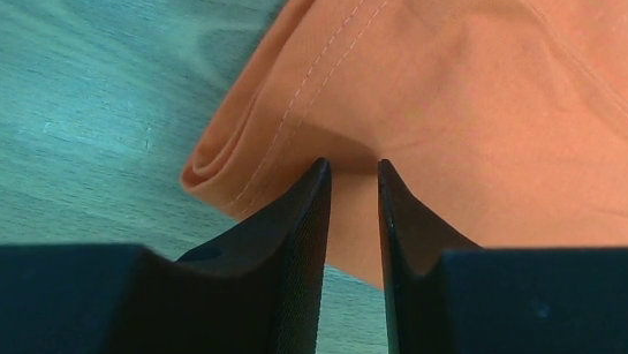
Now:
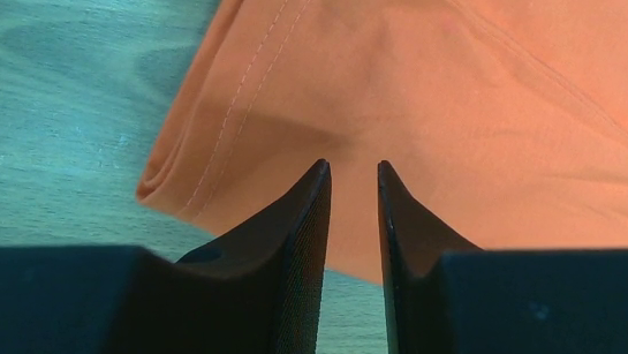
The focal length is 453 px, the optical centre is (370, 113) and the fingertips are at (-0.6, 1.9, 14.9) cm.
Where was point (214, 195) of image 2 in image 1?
[264, 191]
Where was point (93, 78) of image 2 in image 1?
[153, 52]
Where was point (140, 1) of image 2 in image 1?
out of view
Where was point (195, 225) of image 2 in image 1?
[235, 220]
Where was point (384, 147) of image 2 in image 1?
[442, 161]
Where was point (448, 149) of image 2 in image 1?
[508, 171]
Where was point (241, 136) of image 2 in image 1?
[298, 132]
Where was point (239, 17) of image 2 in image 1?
[315, 5]
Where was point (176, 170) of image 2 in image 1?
[233, 162]
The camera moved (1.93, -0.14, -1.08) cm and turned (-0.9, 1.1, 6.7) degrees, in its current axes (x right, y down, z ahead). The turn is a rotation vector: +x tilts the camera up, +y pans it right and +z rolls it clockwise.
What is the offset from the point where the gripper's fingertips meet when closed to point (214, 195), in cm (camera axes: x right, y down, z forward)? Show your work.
Same point in image 1: (264, 191)
Lens distortion: small
With the camera's turn undone = (264, 191) rotated by (0.9, -1.1, -6.7) degrees = (265, 196)
Disparity in x = 265 - 214 = 51 px
Pixels from centre = 265 - 370 = -105 px
Depth = (focal length × move right - pixels from centre × move ahead) / disparity = (453 × 1.93 - (-105) × (-1.08)) / 51 = (874.29 - 113.4) / 51 = 760.89 / 51 = 14.9 cm
Right of the camera = (x - centre x) × depth / focal length = (214 - 370) × 14.9 / 453 = -5.1 cm
Down from the camera = (y - centre y) × depth / focal length = (195 - 113) × 14.9 / 453 = 2.7 cm
From the fingertips = (right, down, depth) - fingertips = (-5.1, 2.7, 14.9) - (-0.6, 1.9, 14.9) = (-4.5, 0.8, 0.0) cm
Is that point where the fingertips would close? maybe
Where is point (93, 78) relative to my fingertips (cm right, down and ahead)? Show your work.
Same point in image 1: (153, 52)
Lens distortion: small
With the camera's turn undone = (153, 52) rotated by (0.9, -1.1, -6.7) degrees = (136, 71)
Disparity in x = 136 - 93 = 43 px
Pixels from centre = 136 - 370 = -234 px
Depth = (focal length × move right - pixels from centre × move ahead) / disparity = (453 × 1.93 - (-234) × (-1.08)) / 43 = (874.29 - 252.72) / 43 = 621.57 / 43 = 14.5 cm
Right of the camera = (x - centre x) × depth / focal length = (93 - 370) × 14.5 / 453 = -8.9 cm
Down from the camera = (y - centre y) × depth / focal length = (78 - 113) × 14.5 / 453 = -1.1 cm
From the fingertips = (right, down, depth) - fingertips = (-8.9, -1.1, 14.5) - (-0.6, 1.9, 14.9) = (-8.3, -3.0, -0.4) cm
Is that point where the fingertips would close? no
